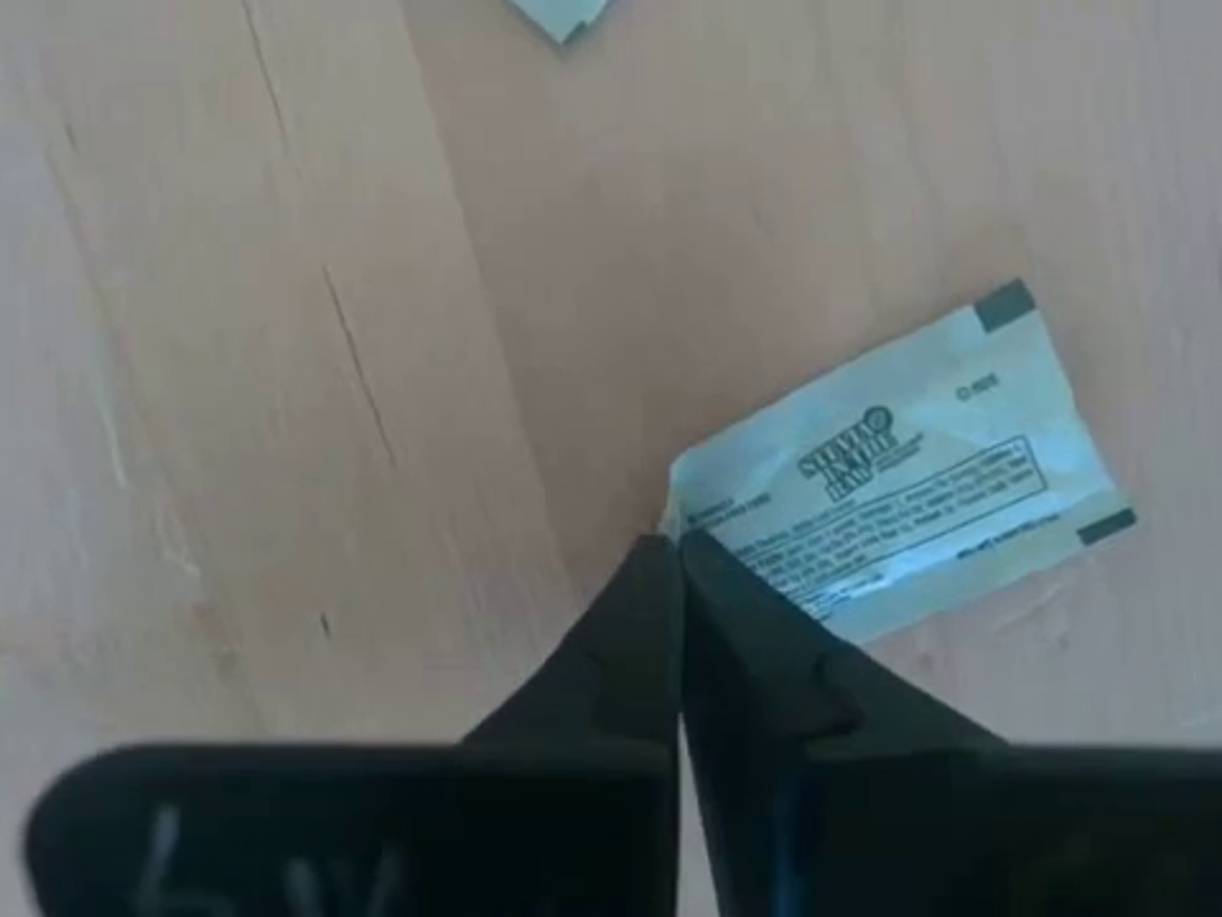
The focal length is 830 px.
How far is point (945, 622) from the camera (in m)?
0.101
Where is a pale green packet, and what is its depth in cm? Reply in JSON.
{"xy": [910, 485], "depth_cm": 9.7}
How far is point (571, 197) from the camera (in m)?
0.089
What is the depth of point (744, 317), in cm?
9.2
